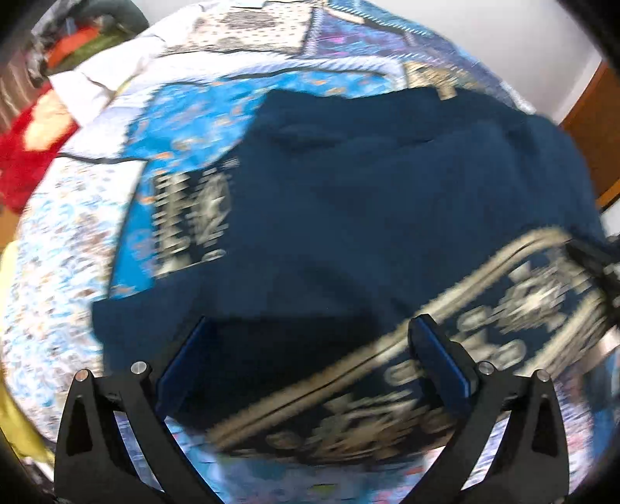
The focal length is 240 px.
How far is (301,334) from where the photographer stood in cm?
10.4

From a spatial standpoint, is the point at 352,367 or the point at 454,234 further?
the point at 454,234

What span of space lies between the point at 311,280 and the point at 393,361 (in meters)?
0.056

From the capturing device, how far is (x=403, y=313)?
105 millimetres

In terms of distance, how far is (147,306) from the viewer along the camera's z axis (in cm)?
11.0

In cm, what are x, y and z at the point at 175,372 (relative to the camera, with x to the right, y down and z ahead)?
(-4.7, 4.3, 6.6)

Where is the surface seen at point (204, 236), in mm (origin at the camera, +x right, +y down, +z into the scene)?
(-64, -8, 132)

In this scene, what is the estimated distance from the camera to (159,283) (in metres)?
0.120

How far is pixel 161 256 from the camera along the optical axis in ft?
0.431

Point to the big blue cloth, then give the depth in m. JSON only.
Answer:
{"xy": [388, 194], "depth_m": 0.128}

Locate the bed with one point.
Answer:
[57, 233]

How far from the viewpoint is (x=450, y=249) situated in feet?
0.378

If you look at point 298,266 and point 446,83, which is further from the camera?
point 446,83

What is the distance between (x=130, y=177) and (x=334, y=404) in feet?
0.687

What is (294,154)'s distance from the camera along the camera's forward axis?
0.465 feet

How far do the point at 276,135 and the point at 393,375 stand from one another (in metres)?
0.158

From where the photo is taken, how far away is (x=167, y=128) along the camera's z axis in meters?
0.165

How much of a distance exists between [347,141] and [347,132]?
11 mm
